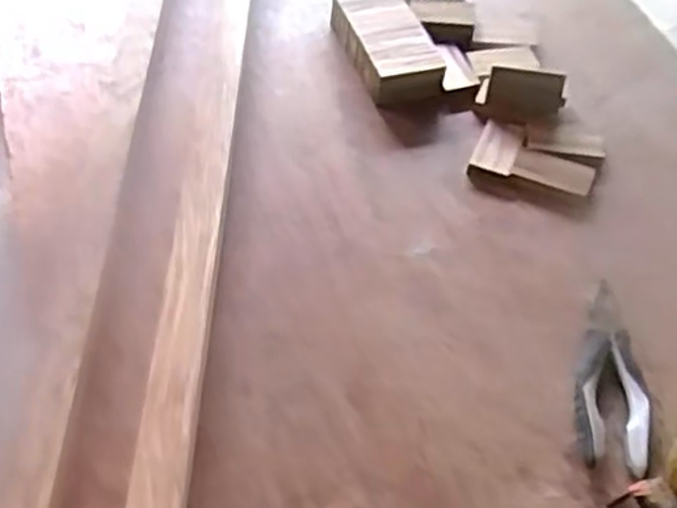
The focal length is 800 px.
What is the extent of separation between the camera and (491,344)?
0.778 metres

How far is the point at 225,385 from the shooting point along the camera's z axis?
716 millimetres

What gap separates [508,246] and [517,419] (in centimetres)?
20.8

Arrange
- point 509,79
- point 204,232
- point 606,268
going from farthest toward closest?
1. point 509,79
2. point 606,268
3. point 204,232

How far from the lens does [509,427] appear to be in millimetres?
723

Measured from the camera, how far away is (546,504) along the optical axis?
0.678m

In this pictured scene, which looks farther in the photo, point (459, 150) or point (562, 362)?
point (459, 150)

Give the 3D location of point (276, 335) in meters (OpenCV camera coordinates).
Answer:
(-0.062, 0.079, 0.756)

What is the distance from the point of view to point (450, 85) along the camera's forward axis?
3.179 ft

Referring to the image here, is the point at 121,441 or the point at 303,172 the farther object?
the point at 303,172

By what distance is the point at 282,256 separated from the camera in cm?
81.9

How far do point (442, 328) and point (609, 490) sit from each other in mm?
200

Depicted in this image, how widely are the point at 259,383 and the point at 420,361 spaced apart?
155mm

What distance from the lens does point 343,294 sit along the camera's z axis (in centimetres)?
79.9

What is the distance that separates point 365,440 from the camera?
709 millimetres

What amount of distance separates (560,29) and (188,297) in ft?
2.114

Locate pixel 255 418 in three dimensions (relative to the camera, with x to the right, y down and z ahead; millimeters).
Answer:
(-76, 147, 701)

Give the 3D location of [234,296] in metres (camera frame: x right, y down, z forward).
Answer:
(-0.104, 0.042, 0.772)

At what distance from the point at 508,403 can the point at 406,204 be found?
0.241 metres

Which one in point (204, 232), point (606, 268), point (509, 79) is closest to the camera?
point (204, 232)

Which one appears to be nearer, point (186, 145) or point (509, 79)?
point (186, 145)

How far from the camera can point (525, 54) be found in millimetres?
1022

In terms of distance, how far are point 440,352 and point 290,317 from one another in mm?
145
